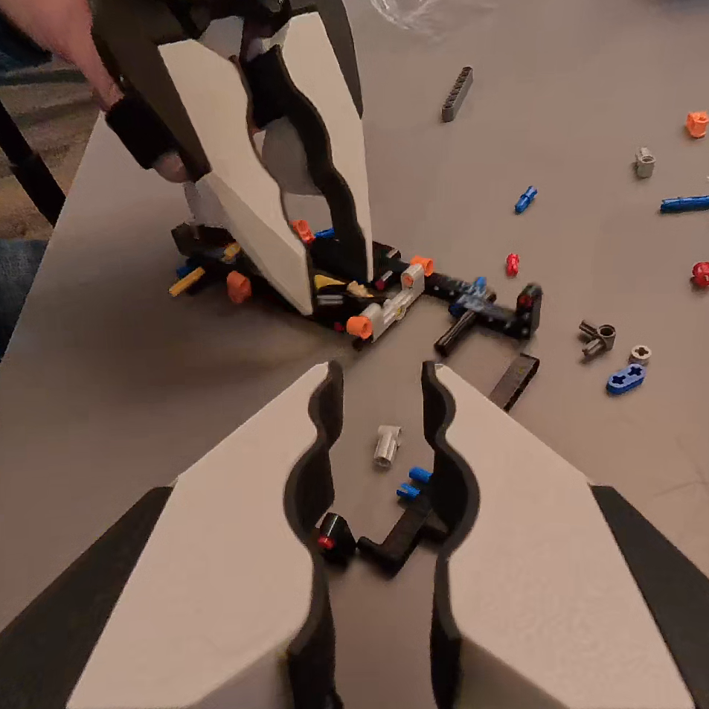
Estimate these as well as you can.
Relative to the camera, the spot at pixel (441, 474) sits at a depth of 0.10 metres.
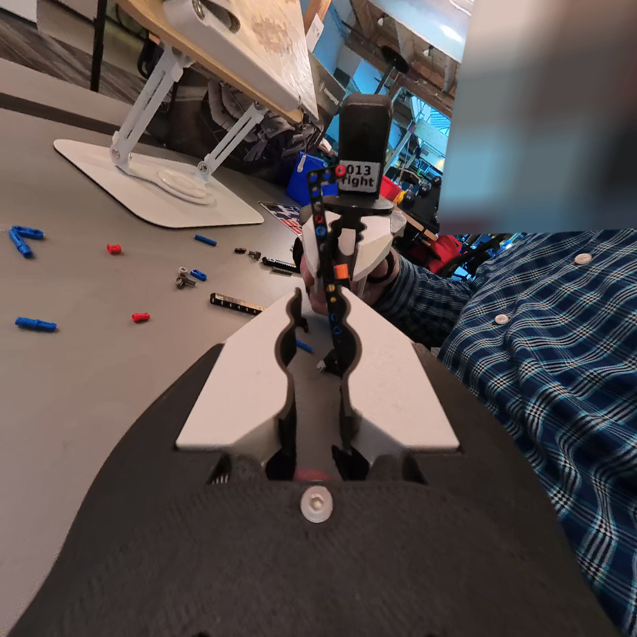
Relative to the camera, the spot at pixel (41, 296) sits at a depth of 0.17 metres.
